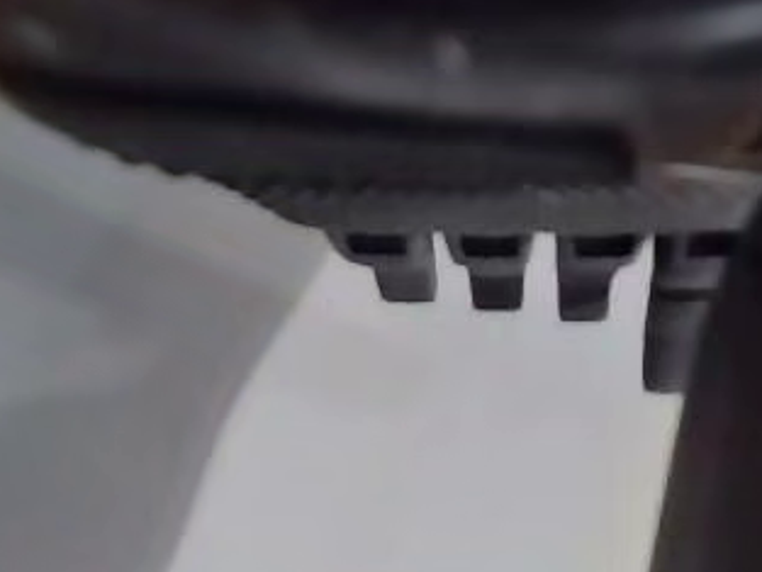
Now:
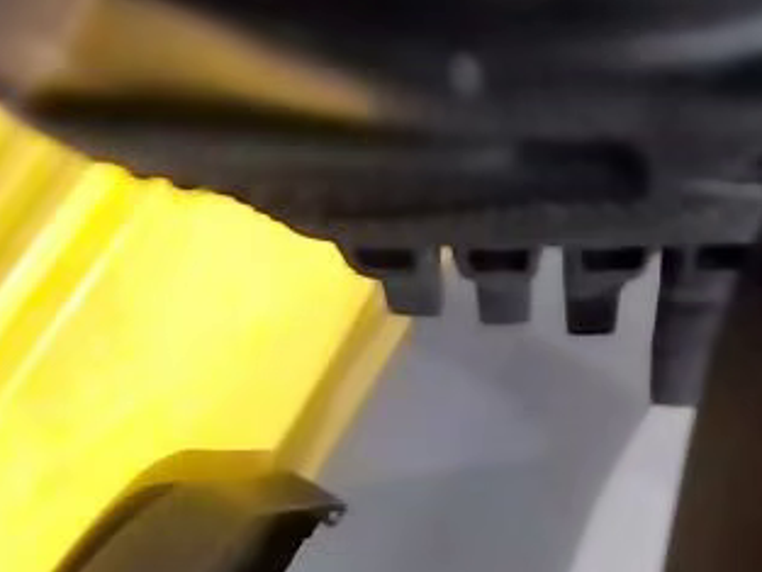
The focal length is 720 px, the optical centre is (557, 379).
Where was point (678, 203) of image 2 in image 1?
on the gripper
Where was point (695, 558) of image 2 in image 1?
on the gripper
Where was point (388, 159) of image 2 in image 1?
on the gripper
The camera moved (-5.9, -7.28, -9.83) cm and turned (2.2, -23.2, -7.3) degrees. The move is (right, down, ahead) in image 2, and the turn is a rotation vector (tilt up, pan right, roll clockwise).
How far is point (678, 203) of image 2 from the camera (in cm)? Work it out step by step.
In image 1: it moves with the camera, so can't triangulate
Depth ≈ 6.5 cm
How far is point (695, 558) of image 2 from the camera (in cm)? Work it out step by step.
In image 1: it moves with the camera, so can't triangulate
Depth ≈ 6.2 cm
